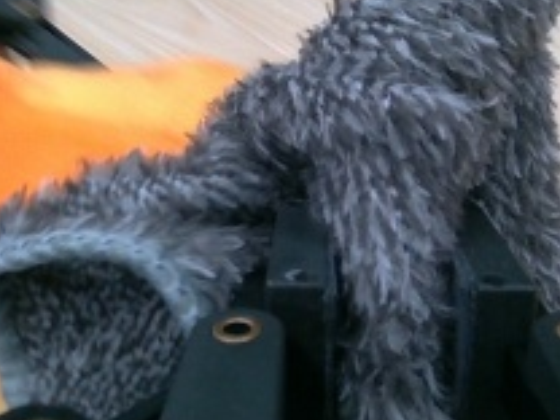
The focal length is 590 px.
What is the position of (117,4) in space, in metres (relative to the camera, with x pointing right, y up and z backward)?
(-0.108, 0.138, -0.393)

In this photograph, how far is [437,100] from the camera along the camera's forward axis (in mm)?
80

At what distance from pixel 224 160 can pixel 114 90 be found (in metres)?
0.064

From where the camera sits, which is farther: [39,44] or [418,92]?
[39,44]

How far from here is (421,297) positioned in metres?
0.079

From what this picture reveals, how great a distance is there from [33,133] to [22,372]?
52mm

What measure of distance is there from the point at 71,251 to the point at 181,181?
0.79 inches

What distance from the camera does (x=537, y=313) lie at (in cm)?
7.1

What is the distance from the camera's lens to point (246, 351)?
0.066 metres

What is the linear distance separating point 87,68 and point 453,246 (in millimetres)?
116

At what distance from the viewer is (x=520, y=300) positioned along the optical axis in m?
0.070

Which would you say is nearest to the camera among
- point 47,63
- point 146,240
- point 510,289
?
point 510,289

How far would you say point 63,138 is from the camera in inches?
5.06

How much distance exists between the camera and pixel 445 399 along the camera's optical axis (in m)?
0.078

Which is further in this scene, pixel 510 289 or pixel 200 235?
pixel 200 235

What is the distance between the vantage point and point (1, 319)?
10.1 centimetres

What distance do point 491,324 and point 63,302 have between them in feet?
0.226

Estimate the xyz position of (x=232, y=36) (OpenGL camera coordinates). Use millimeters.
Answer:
(-28, 104, -349)

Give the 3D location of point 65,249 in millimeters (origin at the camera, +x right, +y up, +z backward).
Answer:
(-33, -6, -93)

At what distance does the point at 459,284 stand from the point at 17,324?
0.240ft

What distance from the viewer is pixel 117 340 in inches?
3.89

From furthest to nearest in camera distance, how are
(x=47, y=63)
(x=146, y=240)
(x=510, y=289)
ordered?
(x=47, y=63), (x=146, y=240), (x=510, y=289)

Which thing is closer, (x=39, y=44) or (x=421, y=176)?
(x=421, y=176)
